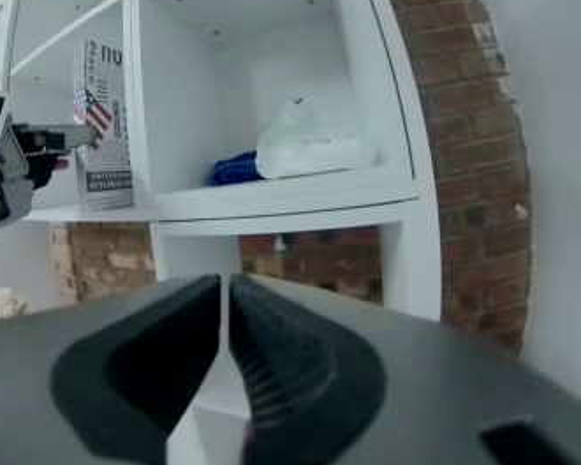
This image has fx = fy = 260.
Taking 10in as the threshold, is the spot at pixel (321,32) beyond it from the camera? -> yes
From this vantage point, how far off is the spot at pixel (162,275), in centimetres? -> 30.2cm or so.
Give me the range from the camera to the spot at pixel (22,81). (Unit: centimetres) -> It's roughly 32.7cm from the lens.
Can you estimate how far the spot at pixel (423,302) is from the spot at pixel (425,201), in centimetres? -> Straight line: 9.3cm.
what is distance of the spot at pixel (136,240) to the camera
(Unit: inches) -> Roughly 26.7in from the viewpoint.
